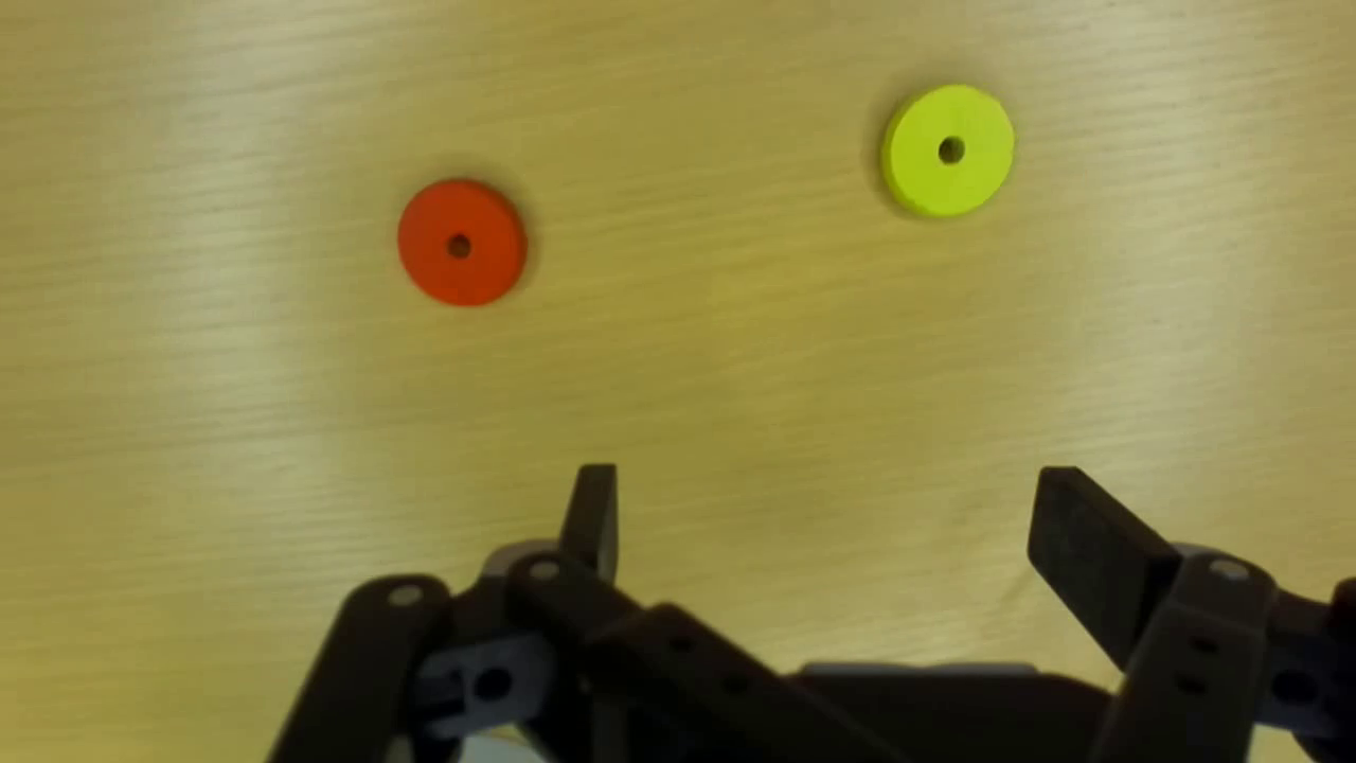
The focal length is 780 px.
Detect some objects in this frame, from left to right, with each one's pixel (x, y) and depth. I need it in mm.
- red wooden disc: [463, 243]; 234 mm
- yellow wooden disc: [949, 149]; 225 mm

